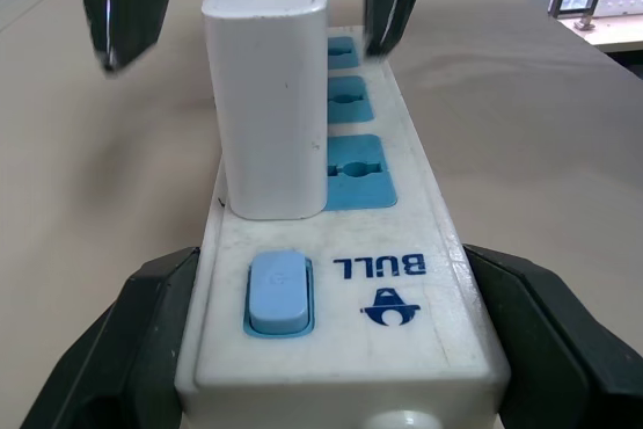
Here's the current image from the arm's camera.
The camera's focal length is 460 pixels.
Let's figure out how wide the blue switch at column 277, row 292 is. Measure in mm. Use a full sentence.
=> The width across the blue switch at column 277, row 292 works out to 12 millimetres.
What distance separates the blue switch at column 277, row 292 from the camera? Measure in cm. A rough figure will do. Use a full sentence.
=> The blue switch at column 277, row 292 lies at roughly 8 centimetres from the camera.
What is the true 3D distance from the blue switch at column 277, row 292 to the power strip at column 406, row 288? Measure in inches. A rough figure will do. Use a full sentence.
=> Taking depth into account, the blue switch at column 277, row 292 and the power strip at column 406, row 288 are 1 inch apart.
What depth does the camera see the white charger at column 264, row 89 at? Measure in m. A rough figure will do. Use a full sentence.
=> The white charger at column 264, row 89 lies at roughly 0.09 metres from the camera.
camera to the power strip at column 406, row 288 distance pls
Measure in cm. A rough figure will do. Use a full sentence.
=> Measured from the camera, the power strip at column 406, row 288 is 9 centimetres away.
